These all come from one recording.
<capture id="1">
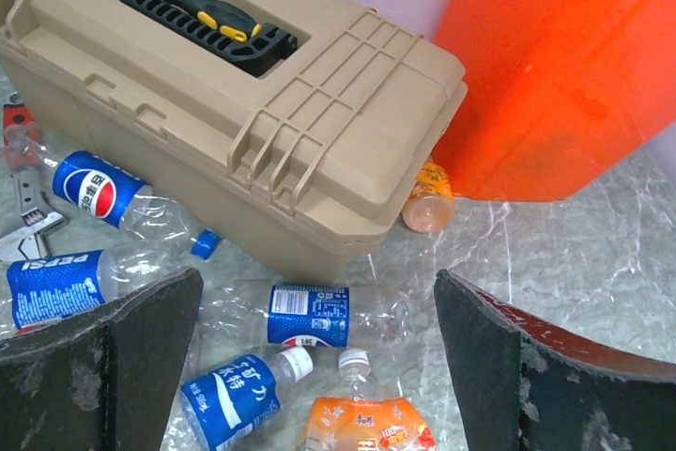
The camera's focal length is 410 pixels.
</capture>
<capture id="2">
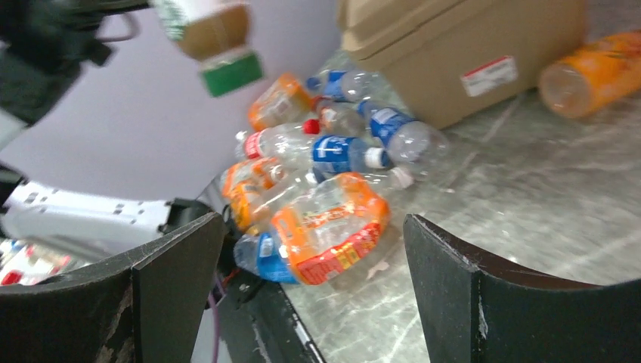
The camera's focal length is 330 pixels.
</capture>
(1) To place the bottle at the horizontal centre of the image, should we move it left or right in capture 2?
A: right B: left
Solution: B
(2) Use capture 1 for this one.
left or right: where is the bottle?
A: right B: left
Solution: B
